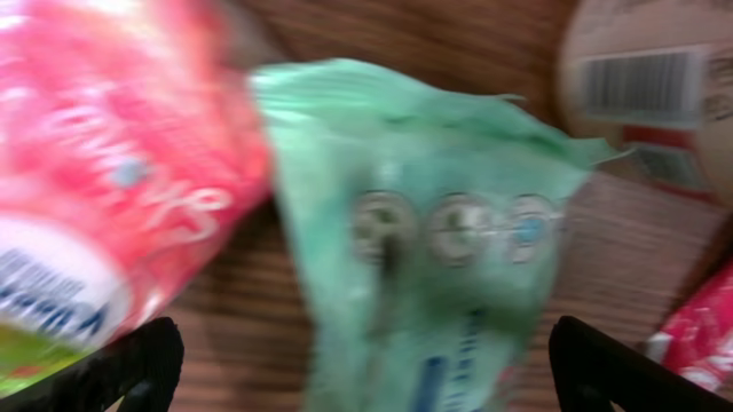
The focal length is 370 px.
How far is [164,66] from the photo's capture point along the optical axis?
0.06m

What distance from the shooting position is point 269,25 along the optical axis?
0.299 feet

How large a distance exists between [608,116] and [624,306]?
0.09m

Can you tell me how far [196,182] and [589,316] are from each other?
14.2cm

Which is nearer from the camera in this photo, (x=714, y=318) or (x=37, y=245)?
(x=37, y=245)

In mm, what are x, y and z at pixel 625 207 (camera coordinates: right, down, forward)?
(89, 0, 127)

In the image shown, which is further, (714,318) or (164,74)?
(714,318)

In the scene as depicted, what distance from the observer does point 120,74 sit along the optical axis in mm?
61

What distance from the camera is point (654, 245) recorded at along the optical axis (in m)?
0.13

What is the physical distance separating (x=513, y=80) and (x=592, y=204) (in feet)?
0.17

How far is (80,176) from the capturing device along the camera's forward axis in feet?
0.21

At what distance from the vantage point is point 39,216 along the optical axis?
0.06 meters

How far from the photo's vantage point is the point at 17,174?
2.40 inches

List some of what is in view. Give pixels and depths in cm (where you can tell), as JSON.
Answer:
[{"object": "wooden table", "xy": [624, 246], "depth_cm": 13.2}, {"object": "red-and-pink packet", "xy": [103, 195], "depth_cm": 6.6}, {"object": "round pale container", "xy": [647, 92], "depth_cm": 7.6}, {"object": "crumpled teal packet", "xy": [447, 229]}]

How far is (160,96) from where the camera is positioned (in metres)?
0.06

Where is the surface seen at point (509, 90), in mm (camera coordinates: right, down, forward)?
(41, -33, 106)

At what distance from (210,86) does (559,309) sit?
0.13 meters

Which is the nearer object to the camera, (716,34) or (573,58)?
(716,34)
